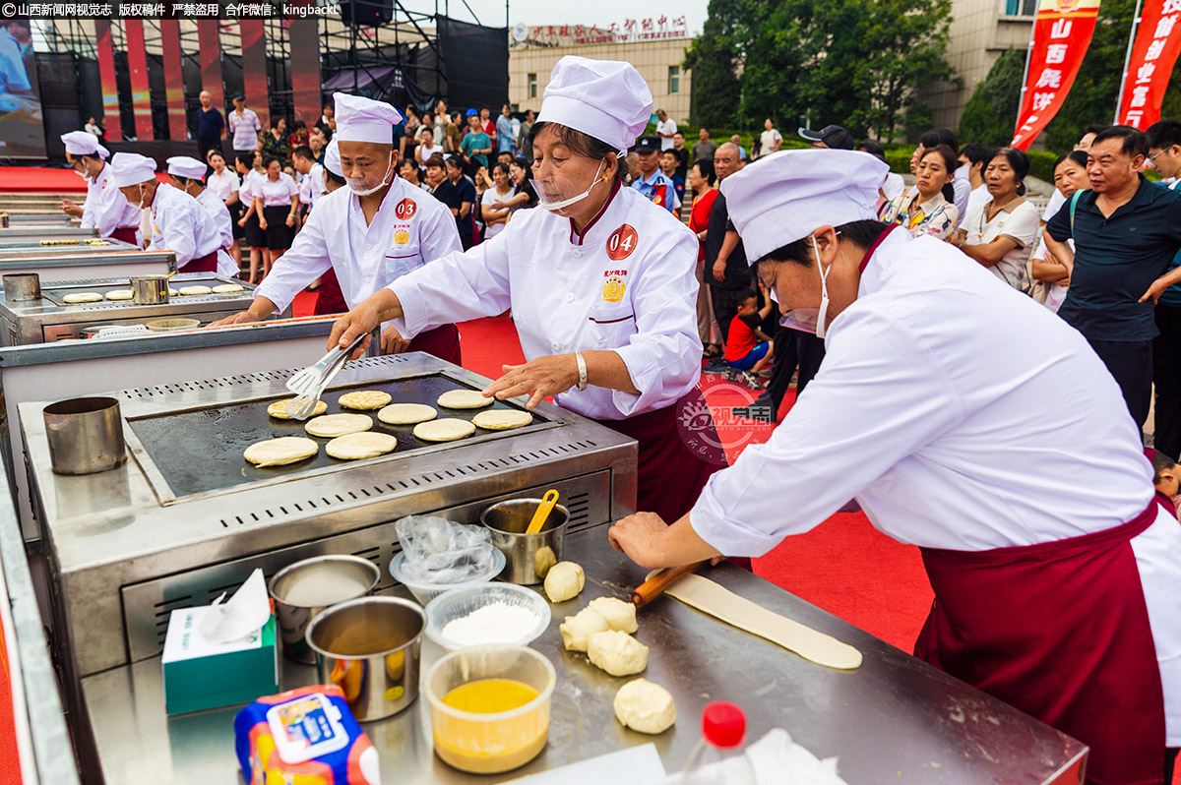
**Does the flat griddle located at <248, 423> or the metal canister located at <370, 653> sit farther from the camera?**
The flat griddle

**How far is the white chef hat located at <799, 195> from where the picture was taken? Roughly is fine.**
1.3 metres

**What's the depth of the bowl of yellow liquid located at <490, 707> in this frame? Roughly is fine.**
1.0 metres

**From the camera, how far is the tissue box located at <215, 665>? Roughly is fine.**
1.1 metres

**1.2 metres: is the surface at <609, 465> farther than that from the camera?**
Yes

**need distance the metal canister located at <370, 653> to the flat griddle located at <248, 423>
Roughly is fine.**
0.7 metres

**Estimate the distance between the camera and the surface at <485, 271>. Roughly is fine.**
2.1 metres

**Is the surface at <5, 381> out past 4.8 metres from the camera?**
No

